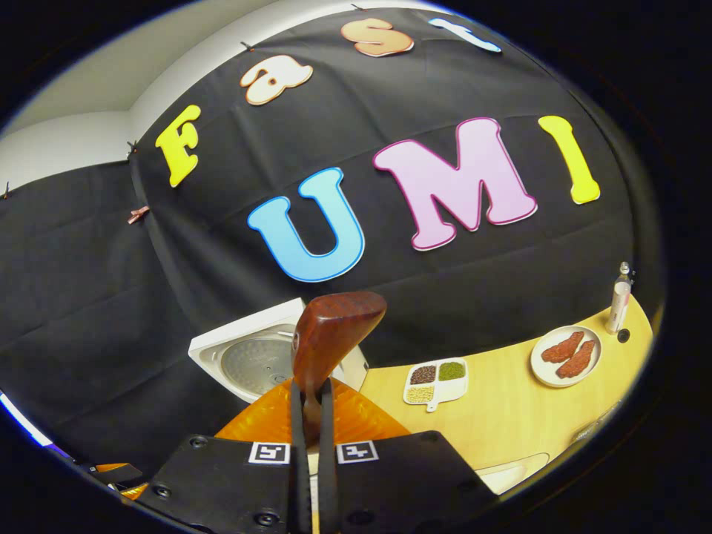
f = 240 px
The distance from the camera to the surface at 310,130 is 0.563 m.
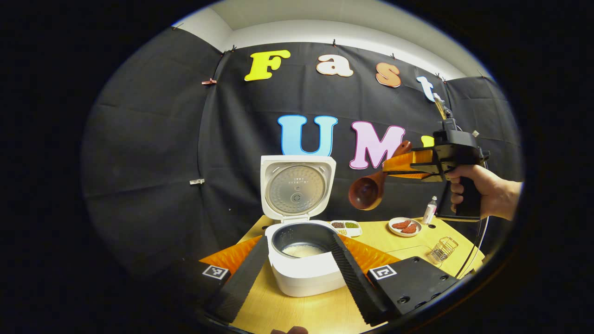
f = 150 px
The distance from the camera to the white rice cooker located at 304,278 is 0.203 m.
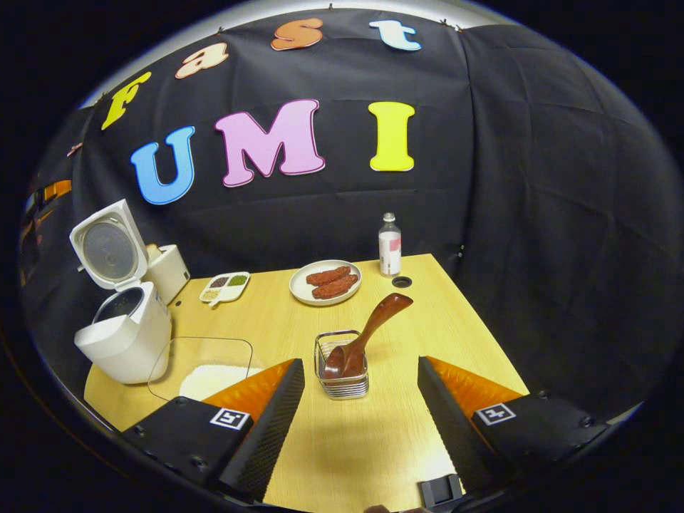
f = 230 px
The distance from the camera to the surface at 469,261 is 0.858 m.
